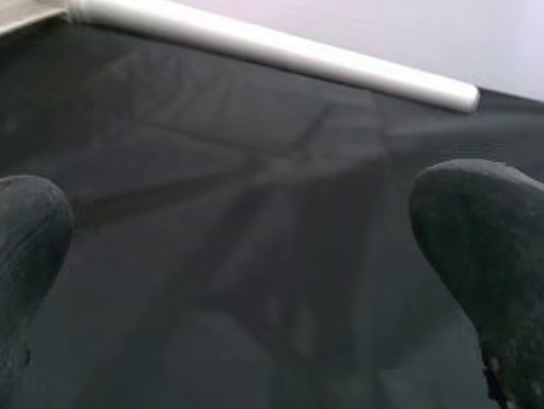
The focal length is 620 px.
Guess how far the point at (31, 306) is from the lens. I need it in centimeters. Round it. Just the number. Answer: 8
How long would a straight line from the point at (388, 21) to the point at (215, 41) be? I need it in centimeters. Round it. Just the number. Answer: 20
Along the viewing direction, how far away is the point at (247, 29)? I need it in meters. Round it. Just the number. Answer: 0.59
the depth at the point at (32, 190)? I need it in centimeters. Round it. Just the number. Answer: 9
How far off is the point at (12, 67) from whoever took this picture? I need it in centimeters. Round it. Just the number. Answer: 43
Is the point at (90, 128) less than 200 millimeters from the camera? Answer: nope
